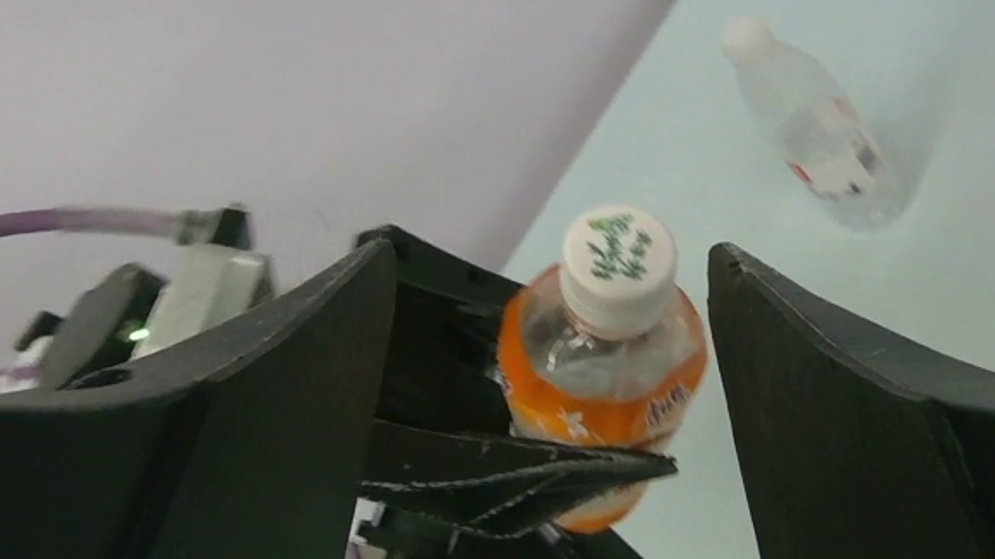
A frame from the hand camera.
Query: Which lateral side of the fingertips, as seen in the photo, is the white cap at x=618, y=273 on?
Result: right
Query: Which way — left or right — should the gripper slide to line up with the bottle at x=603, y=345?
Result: right
